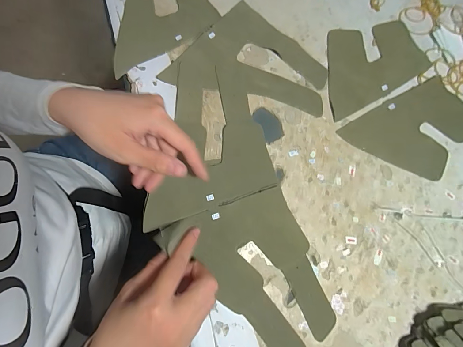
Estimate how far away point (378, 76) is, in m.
0.35
